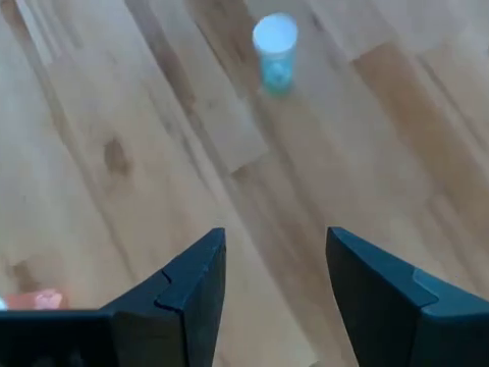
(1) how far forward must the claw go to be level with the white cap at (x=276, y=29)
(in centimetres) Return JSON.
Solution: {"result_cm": 12.7}
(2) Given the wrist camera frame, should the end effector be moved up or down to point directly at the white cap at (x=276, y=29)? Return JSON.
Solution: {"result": "up"}
